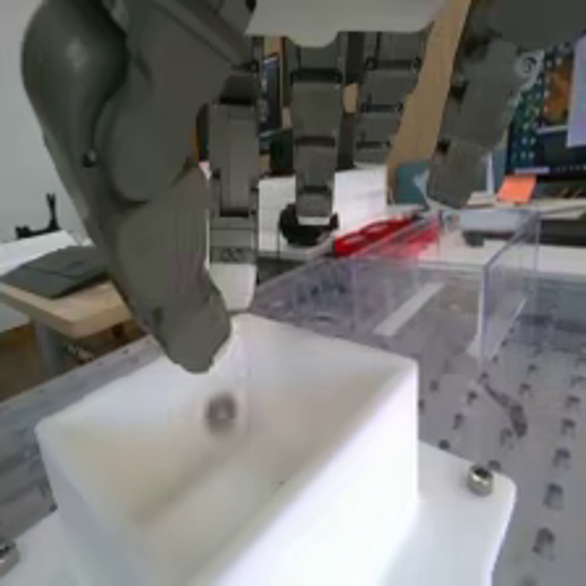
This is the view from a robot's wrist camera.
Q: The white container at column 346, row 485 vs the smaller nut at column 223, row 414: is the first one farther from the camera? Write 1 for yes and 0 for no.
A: 0
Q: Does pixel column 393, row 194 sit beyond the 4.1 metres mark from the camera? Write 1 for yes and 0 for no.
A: 0
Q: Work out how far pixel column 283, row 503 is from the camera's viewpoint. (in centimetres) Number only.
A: 9.5
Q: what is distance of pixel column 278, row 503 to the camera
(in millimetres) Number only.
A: 95
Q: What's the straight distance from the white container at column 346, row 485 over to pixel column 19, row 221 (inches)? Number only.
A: 121.7
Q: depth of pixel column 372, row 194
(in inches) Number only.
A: 54.4
